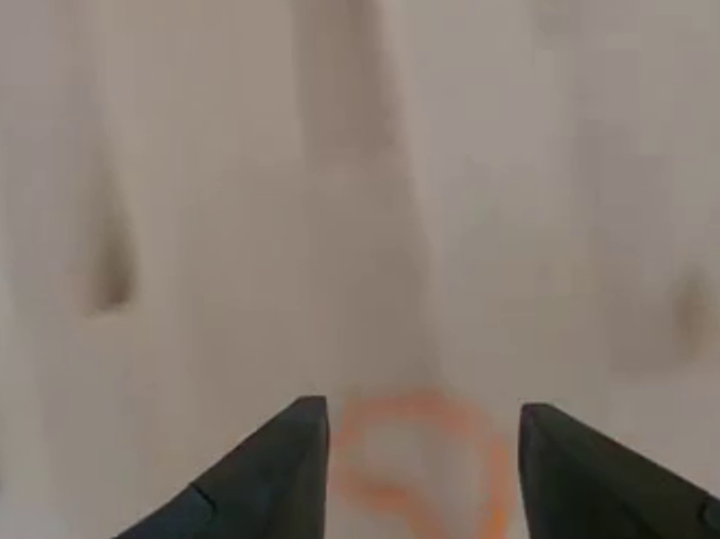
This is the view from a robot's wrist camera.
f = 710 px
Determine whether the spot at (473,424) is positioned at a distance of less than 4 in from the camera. nope
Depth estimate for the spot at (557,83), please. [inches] around 7.8 in
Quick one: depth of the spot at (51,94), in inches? around 9.2 in
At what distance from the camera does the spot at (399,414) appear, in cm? around 21.1 cm
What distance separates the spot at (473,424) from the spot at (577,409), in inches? around 1.2 in
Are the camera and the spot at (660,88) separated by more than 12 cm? yep
